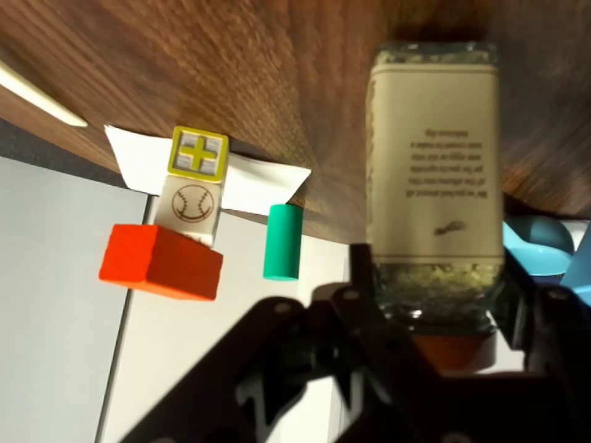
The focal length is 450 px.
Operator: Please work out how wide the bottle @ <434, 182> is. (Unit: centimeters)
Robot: about 4.2 centimeters
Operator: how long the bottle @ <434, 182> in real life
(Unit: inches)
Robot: about 3.7 inches
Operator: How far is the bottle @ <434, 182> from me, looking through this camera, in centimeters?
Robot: about 14.0 centimeters
